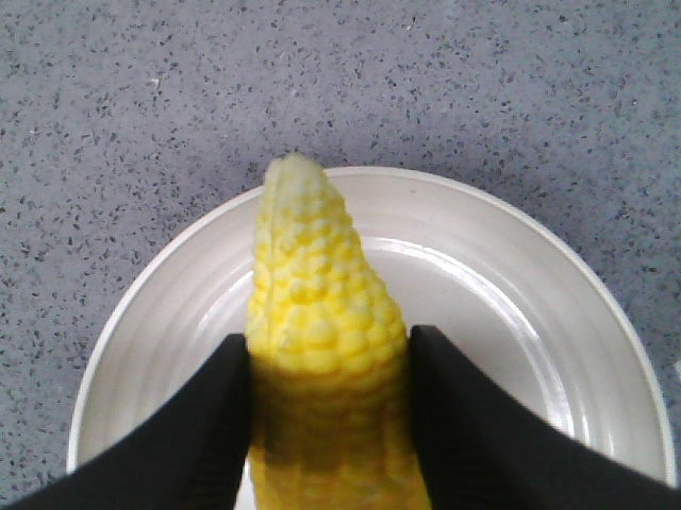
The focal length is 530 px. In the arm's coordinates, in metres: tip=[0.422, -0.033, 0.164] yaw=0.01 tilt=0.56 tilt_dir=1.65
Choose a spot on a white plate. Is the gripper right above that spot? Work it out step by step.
White plate: pixel (469, 266)
Where the gripper would land: (330, 365)
Error right in the image ≈ 0.051 m
Error up in the image ≈ 0.032 m
Image right, in the arm's axes = (cos(yaw), sin(yaw)) = (cos(0.01), sin(0.01)) = (1.000, 0.010)
Image up, in the arm's axes = (-sin(yaw), cos(yaw)) = (-0.010, 1.000)
Move = error right × image right + error up × image up = 0.051 × (1.000, 0.010) + 0.032 × (-0.010, 1.000) = (0.051, 0.033) m
New position = tip + move = (0.422, -0.033) + (0.051, 0.033) = (0.473, 0.000) m
Distance to move = √(0.051² + 0.033²) = 0.061 m
Lined up (within 0.02 m)? 0.061 ≥ 0.02, so no
